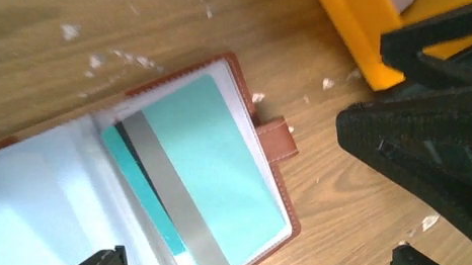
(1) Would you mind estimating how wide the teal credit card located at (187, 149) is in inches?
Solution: 2.1
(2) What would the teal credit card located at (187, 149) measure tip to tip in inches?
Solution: 3.4
